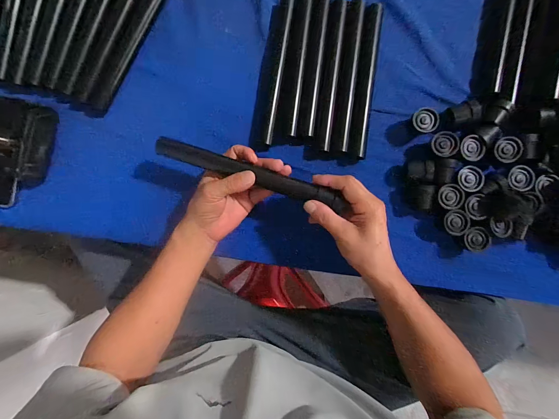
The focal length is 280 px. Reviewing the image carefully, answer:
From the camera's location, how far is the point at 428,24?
42.1 cm

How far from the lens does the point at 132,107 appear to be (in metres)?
0.42

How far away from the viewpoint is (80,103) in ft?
1.38

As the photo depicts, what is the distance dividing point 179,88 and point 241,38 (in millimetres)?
120

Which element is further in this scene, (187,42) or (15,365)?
(15,365)

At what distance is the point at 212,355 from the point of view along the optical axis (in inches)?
16.19

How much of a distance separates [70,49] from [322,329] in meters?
0.59

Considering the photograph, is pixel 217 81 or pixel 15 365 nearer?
pixel 217 81

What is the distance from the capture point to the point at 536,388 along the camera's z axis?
1.07 m

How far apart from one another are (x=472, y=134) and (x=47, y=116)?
60.7 centimetres

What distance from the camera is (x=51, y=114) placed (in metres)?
0.42

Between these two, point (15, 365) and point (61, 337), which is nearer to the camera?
point (15, 365)

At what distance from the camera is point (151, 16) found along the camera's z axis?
414mm

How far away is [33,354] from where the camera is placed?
2.000 feet

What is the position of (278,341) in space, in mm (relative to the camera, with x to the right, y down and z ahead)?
(-2, 229, 486)

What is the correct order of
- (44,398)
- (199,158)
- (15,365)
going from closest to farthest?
1. (44,398)
2. (199,158)
3. (15,365)

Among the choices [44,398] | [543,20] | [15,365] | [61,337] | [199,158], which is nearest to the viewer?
[44,398]

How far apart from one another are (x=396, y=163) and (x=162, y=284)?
369 millimetres

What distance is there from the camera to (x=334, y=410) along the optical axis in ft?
1.10

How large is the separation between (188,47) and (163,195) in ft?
0.74

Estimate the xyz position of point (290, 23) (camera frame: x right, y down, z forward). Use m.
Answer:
(0.015, -0.268, 0.404)

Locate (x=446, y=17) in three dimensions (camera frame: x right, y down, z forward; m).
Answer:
(0.245, -0.281, 0.410)

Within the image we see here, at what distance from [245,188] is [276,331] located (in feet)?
0.94
